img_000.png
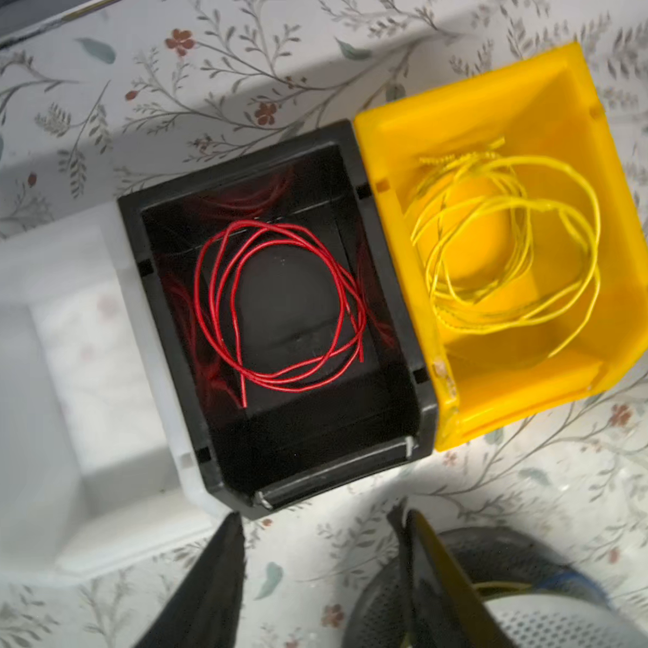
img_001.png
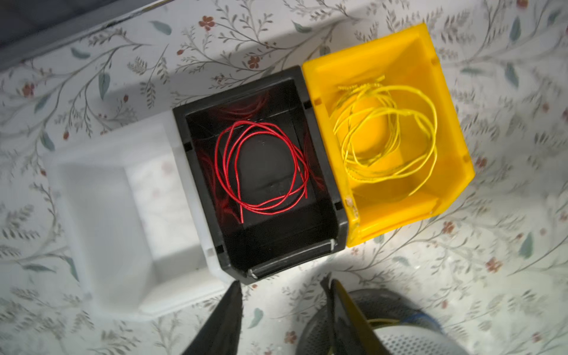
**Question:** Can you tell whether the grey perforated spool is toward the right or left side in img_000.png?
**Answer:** right

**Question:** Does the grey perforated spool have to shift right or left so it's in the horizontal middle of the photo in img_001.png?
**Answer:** left

